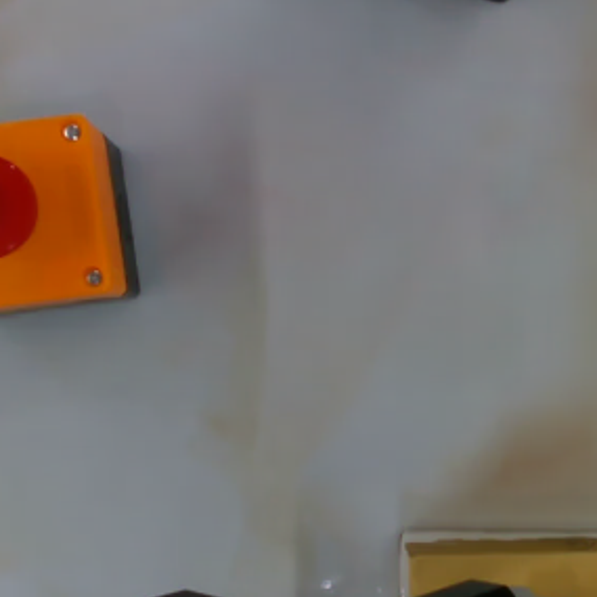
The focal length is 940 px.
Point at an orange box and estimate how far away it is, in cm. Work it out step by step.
Pixel: (9, 187)
Opposite edges: (3, 125), (25, 306)
Span in pixels = √((25 − 3)² + (306 − 125)²) = 182 px
Physical span ≈ 7.2 cm
Distance from the camera = focal length × physical span ÷ span in pixels = 940 × 7.2 ÷ 182 = 37.2 cm
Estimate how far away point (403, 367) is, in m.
0.448
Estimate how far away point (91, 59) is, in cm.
44.3
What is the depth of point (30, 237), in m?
0.379
